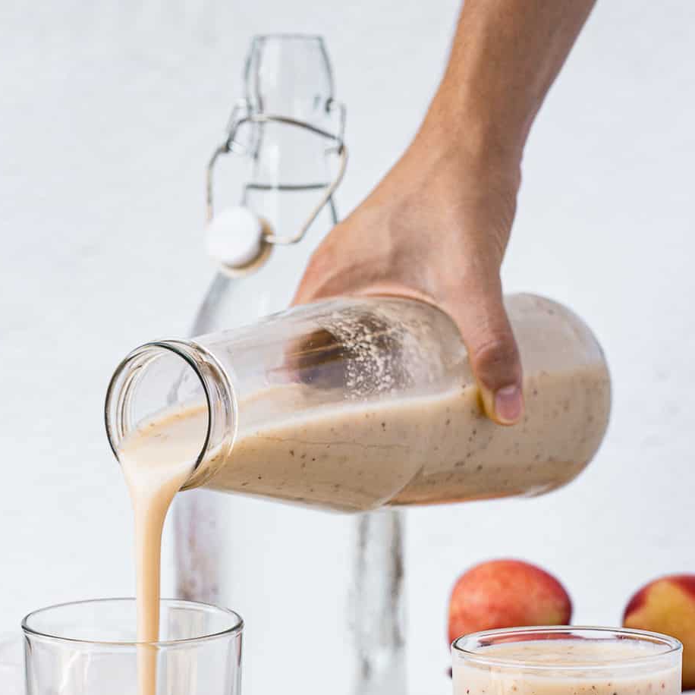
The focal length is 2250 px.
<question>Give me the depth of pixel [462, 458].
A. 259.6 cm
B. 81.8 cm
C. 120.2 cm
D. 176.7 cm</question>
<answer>B</answer>
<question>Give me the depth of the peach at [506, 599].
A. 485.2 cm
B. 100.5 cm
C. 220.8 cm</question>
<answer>B</answer>
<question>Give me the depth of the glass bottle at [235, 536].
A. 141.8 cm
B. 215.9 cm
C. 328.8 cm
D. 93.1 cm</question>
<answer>D</answer>
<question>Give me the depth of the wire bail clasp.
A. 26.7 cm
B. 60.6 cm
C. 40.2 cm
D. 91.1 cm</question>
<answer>D</answer>
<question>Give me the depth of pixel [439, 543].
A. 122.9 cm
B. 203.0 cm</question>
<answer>A</answer>
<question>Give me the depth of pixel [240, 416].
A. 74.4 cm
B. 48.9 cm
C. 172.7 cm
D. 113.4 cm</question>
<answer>A</answer>
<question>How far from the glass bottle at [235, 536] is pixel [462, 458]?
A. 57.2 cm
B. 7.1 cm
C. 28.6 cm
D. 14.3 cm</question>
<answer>D</answer>
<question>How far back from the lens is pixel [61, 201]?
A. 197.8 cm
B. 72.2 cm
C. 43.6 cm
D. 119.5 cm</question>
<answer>D</answer>
